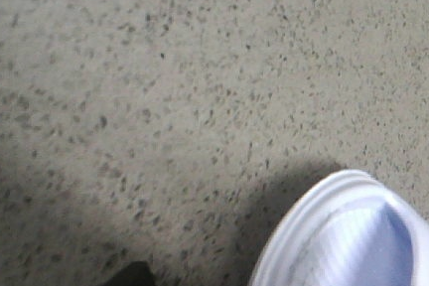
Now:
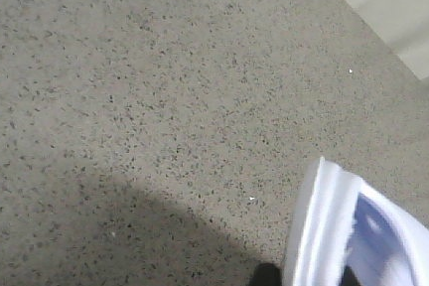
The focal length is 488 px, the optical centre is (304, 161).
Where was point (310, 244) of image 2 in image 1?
moved
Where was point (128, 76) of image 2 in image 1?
[387, 125]
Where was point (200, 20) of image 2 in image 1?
out of view
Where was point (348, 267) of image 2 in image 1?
moved
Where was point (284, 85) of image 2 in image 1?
out of view
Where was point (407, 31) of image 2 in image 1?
out of view
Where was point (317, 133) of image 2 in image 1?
out of view
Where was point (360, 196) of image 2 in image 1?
moved
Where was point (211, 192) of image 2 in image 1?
out of view
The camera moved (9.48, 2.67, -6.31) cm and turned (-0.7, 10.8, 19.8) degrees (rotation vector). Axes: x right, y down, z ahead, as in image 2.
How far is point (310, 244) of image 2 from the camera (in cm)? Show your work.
Match in image 1: it moved, so can't triangulate
Depth by eye ≈ 10.4 cm
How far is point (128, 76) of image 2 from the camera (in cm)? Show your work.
Match in image 1: (387, 125)
Lens distortion: small
Without the rotation = (387, 125) rotated by (0.7, -10.8, -19.8) degrees = (278, 109)
Parallax in x = 278 − 128 = 150 px
Pixels from centre = 278 − 304 = -26 px
Depth = (focal length × move right − pixels from centre × move ahead) / parallax = (488 × 9.48 − (-26) × (-6.31)) / 150 = (4626.24 − 164.06) / 150 = 4462.18 / 150 = 29.7 cm
